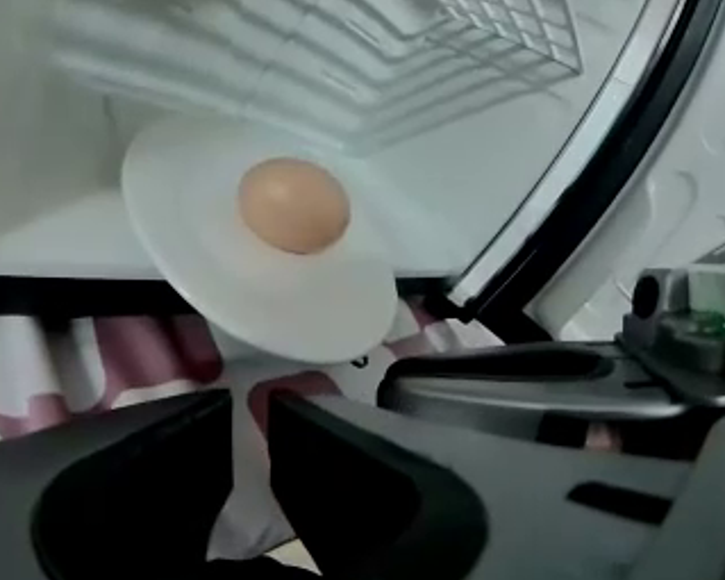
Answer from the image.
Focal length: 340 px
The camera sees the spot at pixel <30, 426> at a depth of 3 inches.
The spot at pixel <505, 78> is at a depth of 12 inches.
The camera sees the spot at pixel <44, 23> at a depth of 5 inches.
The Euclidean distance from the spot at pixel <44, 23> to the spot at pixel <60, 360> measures 9 inches.
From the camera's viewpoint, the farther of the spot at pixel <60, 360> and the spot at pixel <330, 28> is the spot at pixel <330, 28>.
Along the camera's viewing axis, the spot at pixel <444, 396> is 6 inches out.
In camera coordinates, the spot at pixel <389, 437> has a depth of 3 inches.
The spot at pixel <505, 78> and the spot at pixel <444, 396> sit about 12 inches from each other.
